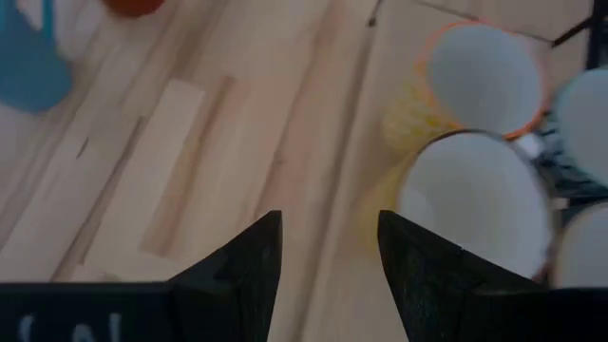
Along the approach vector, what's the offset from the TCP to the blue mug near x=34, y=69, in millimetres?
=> 188 mm
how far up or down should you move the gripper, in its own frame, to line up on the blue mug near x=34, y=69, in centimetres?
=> up 5.0 cm
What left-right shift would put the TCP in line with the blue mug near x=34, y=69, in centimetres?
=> left 25.1 cm
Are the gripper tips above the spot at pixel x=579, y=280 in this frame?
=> yes
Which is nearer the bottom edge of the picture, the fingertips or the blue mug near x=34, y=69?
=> the fingertips
